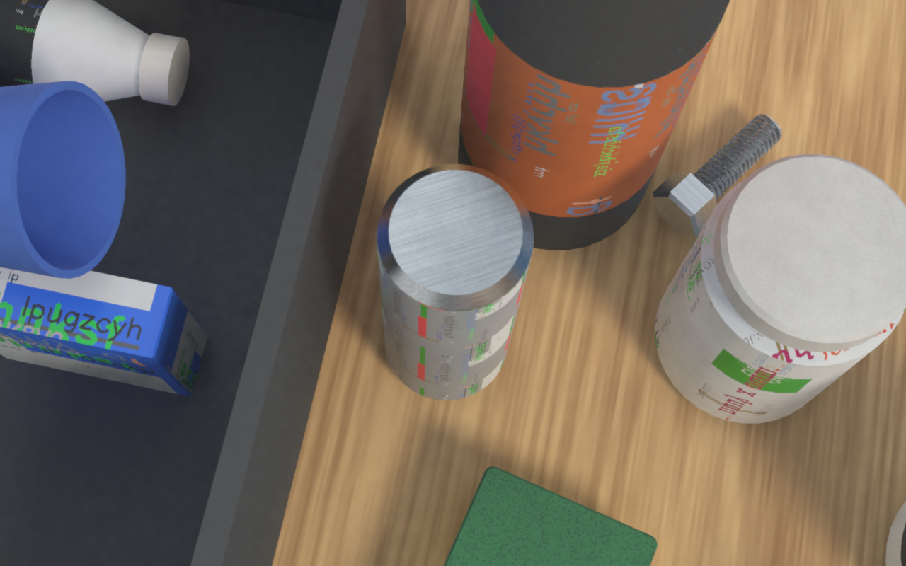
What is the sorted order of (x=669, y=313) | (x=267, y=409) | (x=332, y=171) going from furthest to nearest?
(x=669, y=313), (x=332, y=171), (x=267, y=409)

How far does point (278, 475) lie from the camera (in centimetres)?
48.7

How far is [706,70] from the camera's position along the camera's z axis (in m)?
0.600

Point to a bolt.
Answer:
(713, 177)

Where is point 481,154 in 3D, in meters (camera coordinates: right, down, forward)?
(0.012, -0.052, 0.517)

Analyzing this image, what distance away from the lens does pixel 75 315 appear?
469mm

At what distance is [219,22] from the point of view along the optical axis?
0.598 meters

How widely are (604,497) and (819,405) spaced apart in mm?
103

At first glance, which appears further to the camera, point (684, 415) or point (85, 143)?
point (684, 415)

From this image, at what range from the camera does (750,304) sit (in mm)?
439

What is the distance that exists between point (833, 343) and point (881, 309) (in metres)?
0.021

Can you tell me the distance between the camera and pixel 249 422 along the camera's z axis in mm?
418

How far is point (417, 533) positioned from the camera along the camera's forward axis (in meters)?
0.527

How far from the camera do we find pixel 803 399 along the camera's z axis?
20.04 inches

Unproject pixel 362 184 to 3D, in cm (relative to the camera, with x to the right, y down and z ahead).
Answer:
(-4.0, -4.4, 56.3)

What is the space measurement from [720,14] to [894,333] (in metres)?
0.213

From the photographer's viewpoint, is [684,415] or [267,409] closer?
[267,409]

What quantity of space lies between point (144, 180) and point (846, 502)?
33.6 cm

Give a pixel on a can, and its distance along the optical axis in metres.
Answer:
(451, 277), 0.421 metres
